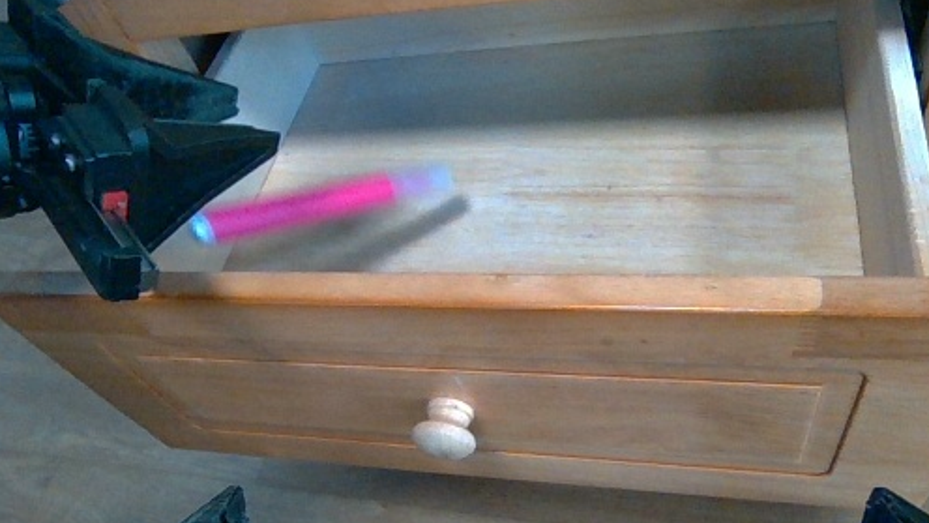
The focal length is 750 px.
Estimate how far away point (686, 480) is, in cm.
31.2
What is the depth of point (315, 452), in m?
0.37
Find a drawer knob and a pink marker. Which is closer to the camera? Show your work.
Drawer knob: at (442, 437), depth: about 28.1 cm
Pink marker: at (351, 197), depth: about 38.9 cm
Comparison: 28.1 < 38.9
Closer to the camera: drawer knob
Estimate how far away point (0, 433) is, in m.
0.82
